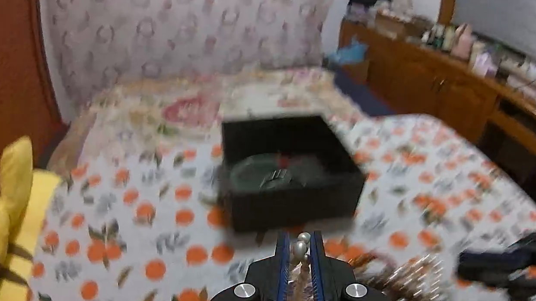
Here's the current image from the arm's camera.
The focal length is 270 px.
Does the black box at pixel column 265, row 209 measure wider than 3 inches across? Answer: yes
